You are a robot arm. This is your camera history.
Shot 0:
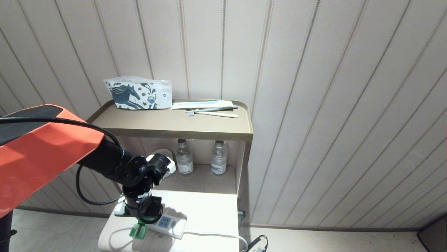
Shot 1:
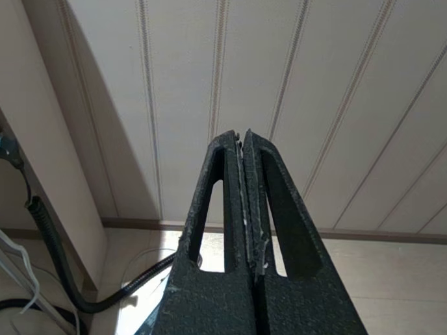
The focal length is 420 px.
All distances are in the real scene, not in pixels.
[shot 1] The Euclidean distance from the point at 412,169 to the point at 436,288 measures 42.3 centimetres.
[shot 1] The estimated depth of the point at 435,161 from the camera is 92.0 centimetres.
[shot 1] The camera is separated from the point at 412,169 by 94.6 centimetres.
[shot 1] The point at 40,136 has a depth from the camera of 67.1 centimetres.
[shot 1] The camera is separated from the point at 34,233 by 118.4 centimetres.
